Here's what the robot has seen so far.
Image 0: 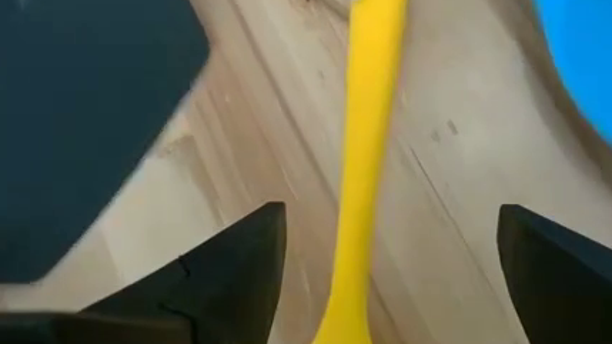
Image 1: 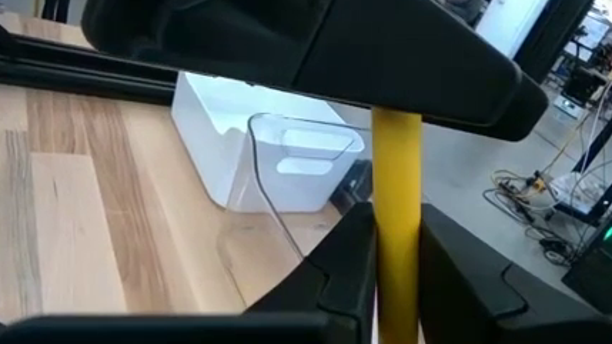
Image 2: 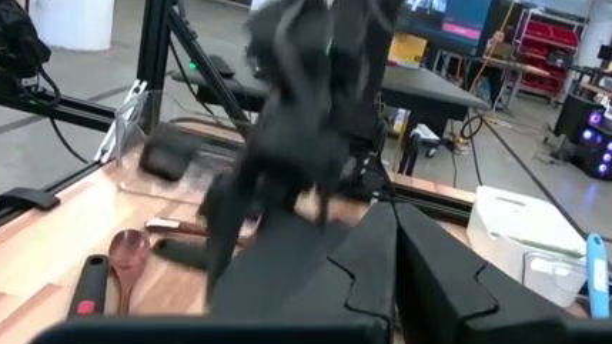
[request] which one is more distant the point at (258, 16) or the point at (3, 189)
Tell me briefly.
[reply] The point at (3, 189) is the farther one.
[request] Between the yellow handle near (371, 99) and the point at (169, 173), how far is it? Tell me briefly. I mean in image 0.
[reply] roughly 0.077 meters
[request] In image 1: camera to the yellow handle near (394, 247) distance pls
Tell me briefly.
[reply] I'd estimate 0.090 meters.
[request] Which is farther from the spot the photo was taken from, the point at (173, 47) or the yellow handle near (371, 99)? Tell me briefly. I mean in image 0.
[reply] That's the point at (173, 47).
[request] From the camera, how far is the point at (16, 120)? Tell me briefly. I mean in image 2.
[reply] I'd say 2.795 meters.
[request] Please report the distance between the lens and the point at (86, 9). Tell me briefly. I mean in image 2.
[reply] The point at (86, 9) sits about 3.870 meters away.
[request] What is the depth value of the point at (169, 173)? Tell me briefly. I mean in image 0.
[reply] Looks like 0.168 meters.
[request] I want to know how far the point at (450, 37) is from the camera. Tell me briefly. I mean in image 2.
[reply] Maybe 1.030 meters.
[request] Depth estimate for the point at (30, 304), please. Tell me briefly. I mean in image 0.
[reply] Somewhere near 0.174 meters.
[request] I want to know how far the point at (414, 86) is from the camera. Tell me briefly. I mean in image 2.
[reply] Somewhere near 1.184 meters.
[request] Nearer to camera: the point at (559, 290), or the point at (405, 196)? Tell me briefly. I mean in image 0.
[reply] Pretty sure it's the point at (559, 290).
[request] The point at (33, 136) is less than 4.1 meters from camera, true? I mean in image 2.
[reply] Yep
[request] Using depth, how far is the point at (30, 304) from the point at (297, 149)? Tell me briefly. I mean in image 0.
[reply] Approximately 0.109 meters.
